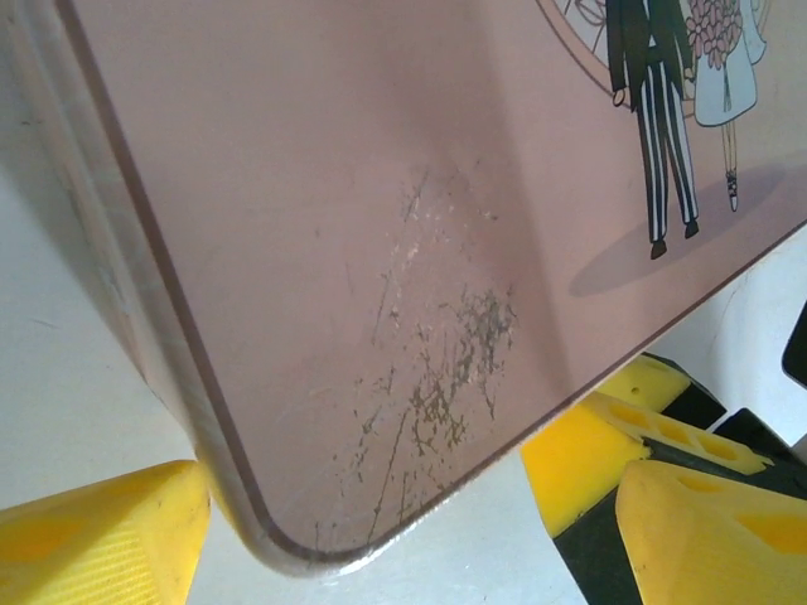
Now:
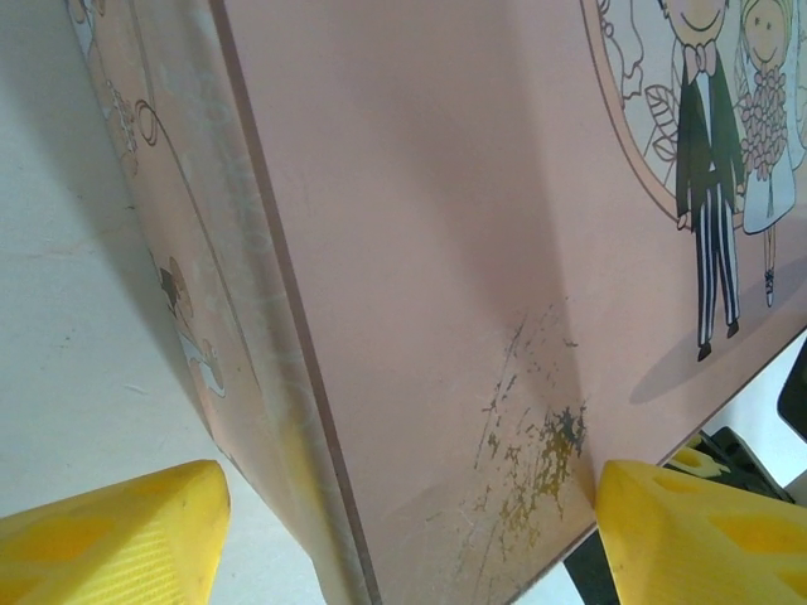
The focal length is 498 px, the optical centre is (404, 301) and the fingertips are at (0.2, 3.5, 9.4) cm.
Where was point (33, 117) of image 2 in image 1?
out of view
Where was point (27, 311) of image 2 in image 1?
out of view
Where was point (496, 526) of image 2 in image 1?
[406, 414]
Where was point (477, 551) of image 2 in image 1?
[383, 441]
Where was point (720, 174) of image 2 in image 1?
[663, 52]
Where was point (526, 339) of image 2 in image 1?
[429, 202]
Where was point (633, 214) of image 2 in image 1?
[558, 74]
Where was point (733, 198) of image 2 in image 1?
[680, 82]
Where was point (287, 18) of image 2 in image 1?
out of view
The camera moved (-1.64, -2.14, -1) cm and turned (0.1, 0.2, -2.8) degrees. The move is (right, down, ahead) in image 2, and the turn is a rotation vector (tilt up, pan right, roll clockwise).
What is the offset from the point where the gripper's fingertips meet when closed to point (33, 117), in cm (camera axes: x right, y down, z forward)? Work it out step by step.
In image 1: out of view, so can't triangulate
Estimated depth ≈ 10.6 cm
Right of the camera = (x - centre x) · depth / focal length = (33 - 404) · 10.6 / 498 = -7.9 cm
Down from the camera = (y - centre y) · depth / focal length = (117 - 301) · 10.6 / 498 = -3.9 cm
From the fingertips = (right, down, depth) - fingertips = (-7.9, -3.9, 10.6) - (0.2, 3.5, 9.4) = (-8.1, -7.4, 1.2) cm
Between the fingers? no
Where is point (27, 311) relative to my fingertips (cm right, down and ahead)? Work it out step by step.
In image 1: out of view, so can't triangulate
Estimated depth ≈ 10.8 cm
Right of the camera = (x - centre x) · depth / focal length = (27 - 404) · 10.8 / 498 = -8.2 cm
Down from the camera = (y - centre y) · depth / focal length = (311 - 301) · 10.8 / 498 = 0.2 cm
From the fingertips = (right, down, depth) - fingertips = (-8.2, 0.2, 10.8) - (0.2, 3.5, 9.4) = (-8.4, -3.3, 1.4) cm
Between the fingers? no
